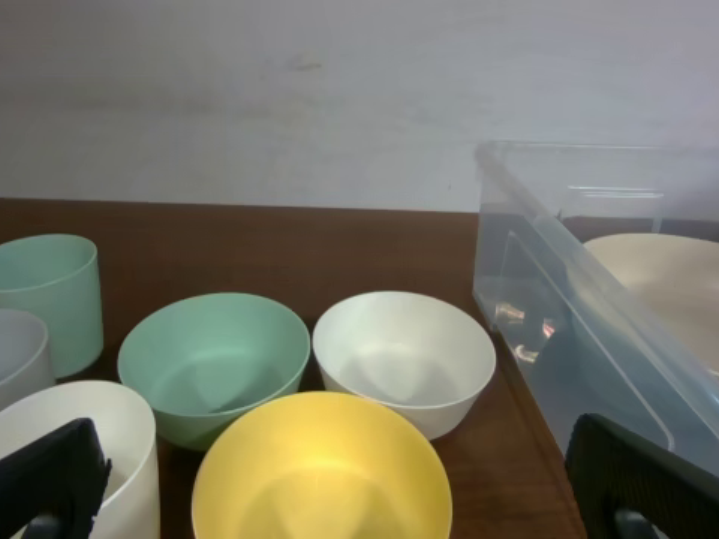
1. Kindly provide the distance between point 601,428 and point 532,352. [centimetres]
roughly 27.0 cm
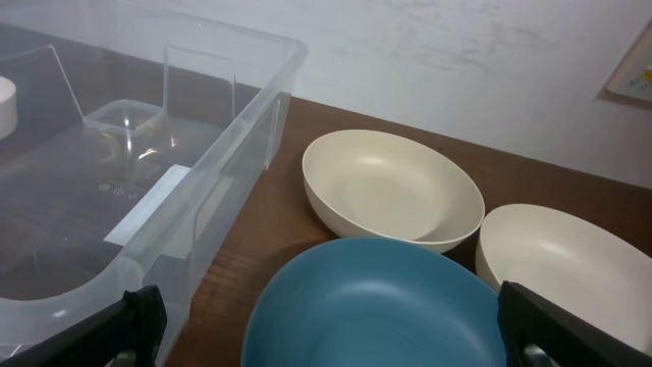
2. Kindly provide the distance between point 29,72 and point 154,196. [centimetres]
roughly 17.4 cm
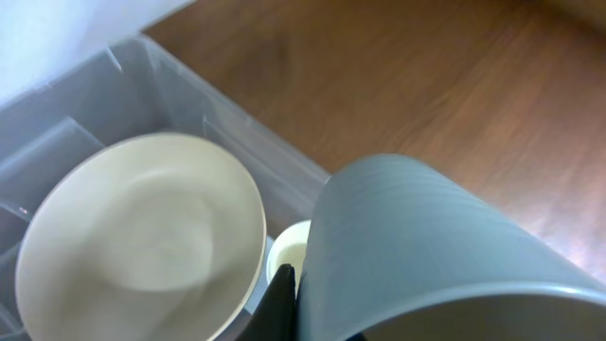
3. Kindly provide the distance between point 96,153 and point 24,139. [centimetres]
roughly 6.9 cm
